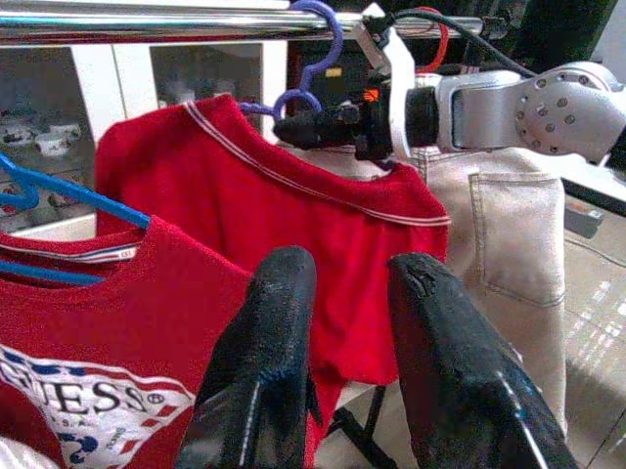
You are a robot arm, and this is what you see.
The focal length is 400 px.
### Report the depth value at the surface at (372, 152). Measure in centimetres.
32.2 cm

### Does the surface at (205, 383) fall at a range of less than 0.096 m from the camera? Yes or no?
Yes

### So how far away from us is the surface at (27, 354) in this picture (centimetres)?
28.7 cm

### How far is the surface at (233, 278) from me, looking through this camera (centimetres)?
22.7 cm

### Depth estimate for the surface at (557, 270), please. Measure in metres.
0.413 m

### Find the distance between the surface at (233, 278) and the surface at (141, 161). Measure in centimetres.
20.7 cm

